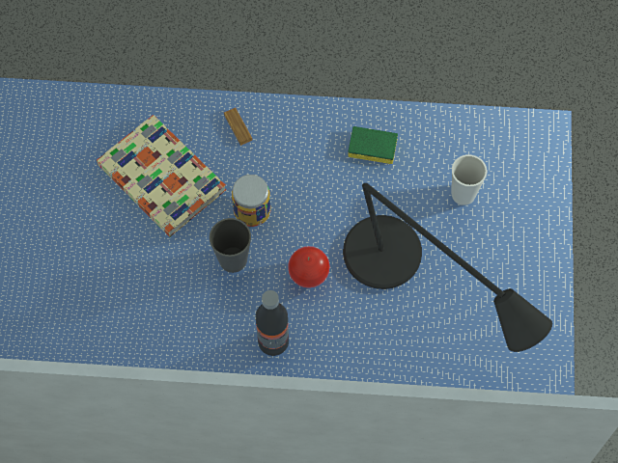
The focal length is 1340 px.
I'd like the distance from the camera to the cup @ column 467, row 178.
8.9 feet
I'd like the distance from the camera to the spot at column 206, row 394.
7.2 feet
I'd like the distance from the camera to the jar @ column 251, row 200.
8.6 feet
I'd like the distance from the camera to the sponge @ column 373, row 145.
9.0 feet
